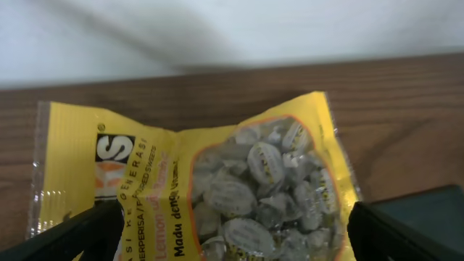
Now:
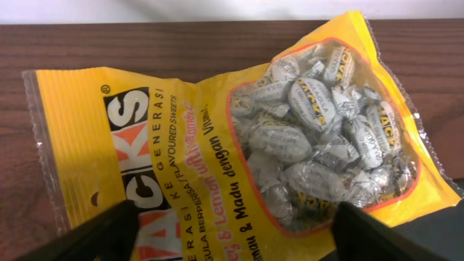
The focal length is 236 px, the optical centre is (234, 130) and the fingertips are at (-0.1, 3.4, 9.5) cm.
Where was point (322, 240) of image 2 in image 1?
out of view
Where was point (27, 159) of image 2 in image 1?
[25, 208]
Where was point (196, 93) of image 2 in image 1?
[173, 144]
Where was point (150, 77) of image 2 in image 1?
[140, 125]
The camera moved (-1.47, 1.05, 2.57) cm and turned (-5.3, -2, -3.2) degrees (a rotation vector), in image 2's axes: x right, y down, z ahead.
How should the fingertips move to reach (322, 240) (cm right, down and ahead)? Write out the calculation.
Same point in image 1: out of view, so can't triangulate
Estimated depth ≈ 9.2 cm
Right of the camera = (x - centre x) · depth / focal length = (322 - 234) · 9.2 / 236 = 3.4 cm
Down from the camera = (y - centre y) · depth / focal length = (240 - 130) · 9.2 / 236 = 4.3 cm
From the fingertips = (right, down, depth) - fingertips = (3.4, 4.3, 9.2) - (-0.1, 3.4, 9.5) = (3.5, 0.9, -0.3) cm
Between the fingers? maybe
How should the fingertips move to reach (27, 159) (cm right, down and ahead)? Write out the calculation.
Same point in image 1: (25, 208)
Lens distortion: small
Corrected for the turn = (25, 208) rotated by (5.3, 2, 3.2) degrees = (41, 172)
Shift in x = 41 - 27 = 14 px
Pixels from centre = 41 - 234 = -193 px
Depth = (focal length · move right - pixels from centre · move ahead) / shift = (236 · (-1.47) - (-193) · 2.57) / 14 = (-346.92 - (-496.01)) / 14 = 149.09 / 14 = 10.6 cm
Right of the camera = (x - centre x) · depth / focal length = (27 - 234) · 10.6 / 236 = -9.3 cm
Down from the camera = (y - centre y) · depth / focal length = (159 - 130) · 10.6 / 236 = 1.3 cm
From the fingertips = (right, down, depth) - fingertips = (-9.3, 1.3, 10.6) - (-0.1, 3.4, 9.5) = (-9.2, -2.1, 1.1) cm
Between the fingers? no
